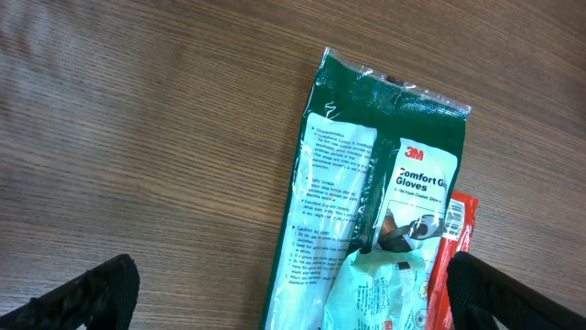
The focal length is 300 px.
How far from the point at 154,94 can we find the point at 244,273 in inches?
5.21

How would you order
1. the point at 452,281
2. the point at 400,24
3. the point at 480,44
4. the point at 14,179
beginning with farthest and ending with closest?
the point at 480,44
the point at 400,24
the point at 14,179
the point at 452,281

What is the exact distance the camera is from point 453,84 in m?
0.250

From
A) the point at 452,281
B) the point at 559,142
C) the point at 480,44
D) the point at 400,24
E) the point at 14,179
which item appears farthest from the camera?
the point at 559,142

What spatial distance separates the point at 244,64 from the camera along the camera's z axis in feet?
0.667

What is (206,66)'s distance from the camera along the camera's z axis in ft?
0.646

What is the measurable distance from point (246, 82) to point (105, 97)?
0.287 ft

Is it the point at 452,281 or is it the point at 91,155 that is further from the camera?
the point at 91,155

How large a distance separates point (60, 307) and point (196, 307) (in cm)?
14.9

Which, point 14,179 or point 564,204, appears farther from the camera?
point 564,204

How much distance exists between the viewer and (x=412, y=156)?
220 millimetres

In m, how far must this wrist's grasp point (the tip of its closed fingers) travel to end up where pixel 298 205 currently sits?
0.104

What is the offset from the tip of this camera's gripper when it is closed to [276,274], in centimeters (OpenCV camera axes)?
(-1.1, 3.7, 9.8)

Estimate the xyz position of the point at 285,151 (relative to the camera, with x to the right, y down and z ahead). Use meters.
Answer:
(-0.006, -0.010, 0.211)

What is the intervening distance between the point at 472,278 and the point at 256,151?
0.153 metres

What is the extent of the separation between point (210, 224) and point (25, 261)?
105mm

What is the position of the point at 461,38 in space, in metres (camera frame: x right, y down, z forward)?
(0.144, -0.109, 0.252)

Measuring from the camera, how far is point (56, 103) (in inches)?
6.86

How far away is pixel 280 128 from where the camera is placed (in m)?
0.210

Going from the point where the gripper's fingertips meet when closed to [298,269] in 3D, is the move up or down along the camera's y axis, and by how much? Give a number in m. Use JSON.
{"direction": "down", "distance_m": 0.035}

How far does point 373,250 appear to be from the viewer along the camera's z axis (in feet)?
0.704

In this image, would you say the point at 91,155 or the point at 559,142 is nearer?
the point at 91,155

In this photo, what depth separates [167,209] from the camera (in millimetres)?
191

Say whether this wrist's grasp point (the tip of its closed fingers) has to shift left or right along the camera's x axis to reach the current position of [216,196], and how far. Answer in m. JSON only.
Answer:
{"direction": "left", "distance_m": 0.051}

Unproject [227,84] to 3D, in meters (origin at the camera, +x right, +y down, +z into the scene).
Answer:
(-0.045, -0.055, 0.200)

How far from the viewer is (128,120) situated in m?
0.184

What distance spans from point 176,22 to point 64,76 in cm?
7.4
